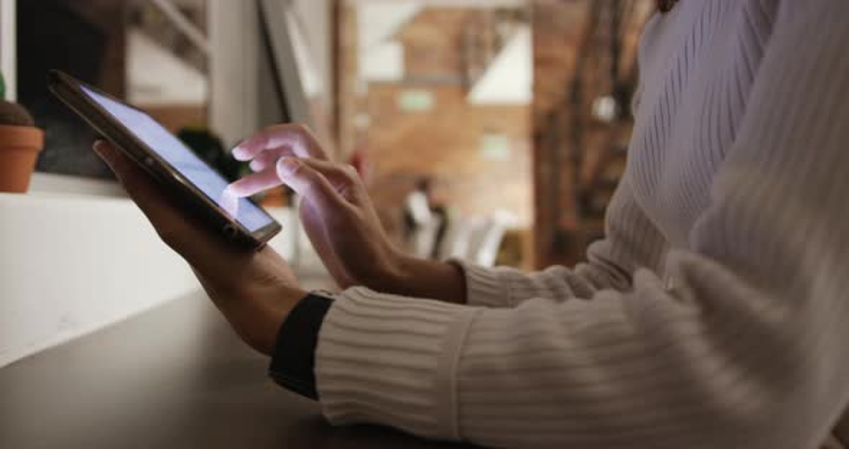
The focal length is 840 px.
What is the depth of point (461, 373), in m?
0.494
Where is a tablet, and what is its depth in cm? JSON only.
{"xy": [167, 163], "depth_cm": 55.7}
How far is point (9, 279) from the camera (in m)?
0.720
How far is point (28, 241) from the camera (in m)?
0.749
